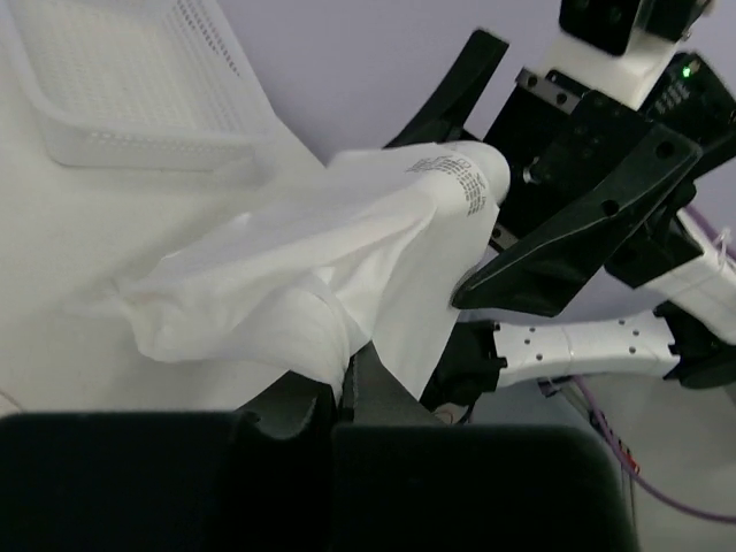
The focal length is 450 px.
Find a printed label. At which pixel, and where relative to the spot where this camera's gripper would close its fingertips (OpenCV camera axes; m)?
(464, 181), offset (0.042, -0.054, 0.018)

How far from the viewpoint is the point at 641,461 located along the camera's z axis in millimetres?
970

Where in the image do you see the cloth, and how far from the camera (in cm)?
(311,276), 12.6 cm

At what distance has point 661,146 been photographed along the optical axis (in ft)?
0.642

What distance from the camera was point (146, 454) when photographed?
3.2cm

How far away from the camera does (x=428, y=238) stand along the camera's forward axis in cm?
15.7

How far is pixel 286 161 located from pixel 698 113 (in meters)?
0.560

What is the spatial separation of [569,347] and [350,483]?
1.727 ft

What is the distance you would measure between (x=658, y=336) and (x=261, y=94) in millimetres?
551

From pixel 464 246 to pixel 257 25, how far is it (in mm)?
707

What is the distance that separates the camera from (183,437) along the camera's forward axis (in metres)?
0.033

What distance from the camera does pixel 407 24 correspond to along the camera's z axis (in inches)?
25.08

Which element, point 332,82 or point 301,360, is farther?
point 332,82

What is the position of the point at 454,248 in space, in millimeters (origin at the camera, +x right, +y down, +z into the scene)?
(35, -12, 176)

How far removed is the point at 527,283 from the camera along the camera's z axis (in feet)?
0.679

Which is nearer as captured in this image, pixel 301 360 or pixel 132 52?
pixel 301 360

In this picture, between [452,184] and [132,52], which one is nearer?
[452,184]

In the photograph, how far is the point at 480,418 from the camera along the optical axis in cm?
68.8

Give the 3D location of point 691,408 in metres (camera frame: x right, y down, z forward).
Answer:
(0.644, 0.257, 0.880)
